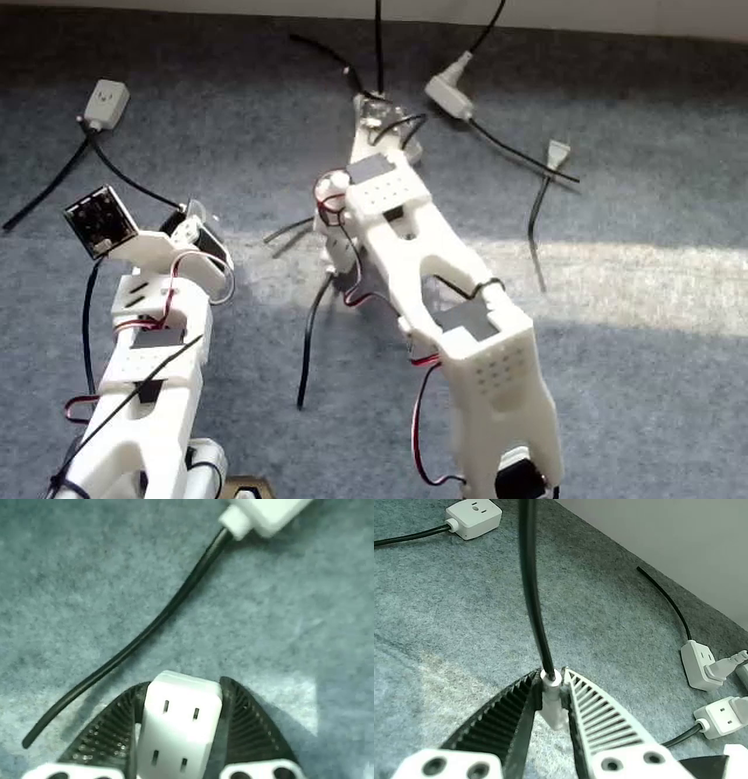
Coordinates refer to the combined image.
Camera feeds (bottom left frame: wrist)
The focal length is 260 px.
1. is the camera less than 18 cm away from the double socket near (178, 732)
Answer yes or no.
yes
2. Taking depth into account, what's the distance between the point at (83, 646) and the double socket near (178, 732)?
approx. 60 mm
